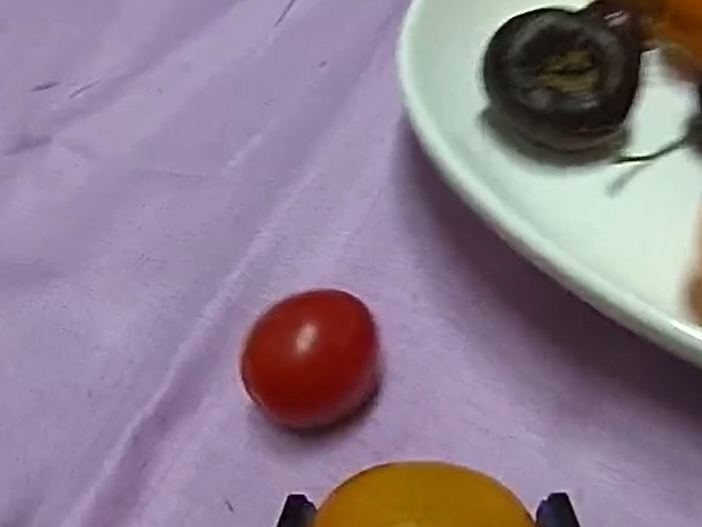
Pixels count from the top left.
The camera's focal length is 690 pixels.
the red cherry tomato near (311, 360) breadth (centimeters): 3.0
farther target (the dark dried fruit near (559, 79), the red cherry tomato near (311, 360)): dark dried fruit
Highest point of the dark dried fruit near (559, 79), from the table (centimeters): 3.9
